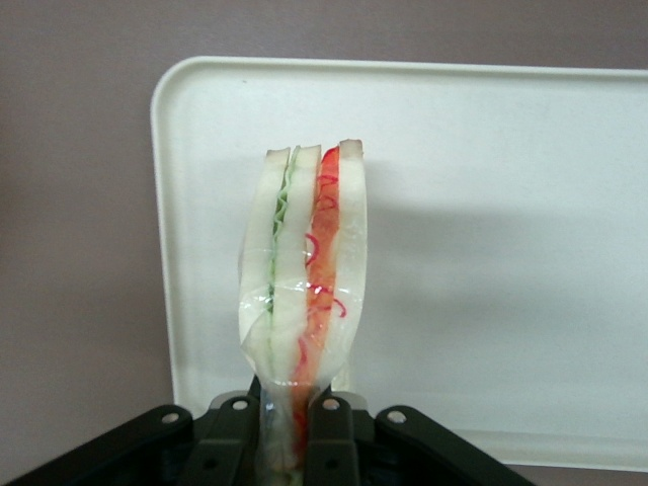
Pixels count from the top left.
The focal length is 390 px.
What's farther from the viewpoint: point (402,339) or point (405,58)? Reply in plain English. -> Point (402,339) is the farther one.
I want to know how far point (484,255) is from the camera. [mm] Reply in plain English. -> That's 253 mm.
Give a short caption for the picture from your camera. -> Gripper holding a wrapped sandwich over a white tray
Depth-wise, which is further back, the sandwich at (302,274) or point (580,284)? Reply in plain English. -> Point (580,284) is further away.
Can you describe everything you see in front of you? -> My black gripper is holding a sandwich in clear wrapping, with white bread and green and reddish-orange fillings. Behind it is a white tray with rounded corners and a raised rim. The tray rests on a plain grayish-brown surface.
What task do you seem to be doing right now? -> I seem to be picking up a wrapped sandwich from a white tray or placing it there.
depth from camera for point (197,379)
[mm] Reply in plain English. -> Point (197,379) sits about 287 mm away.
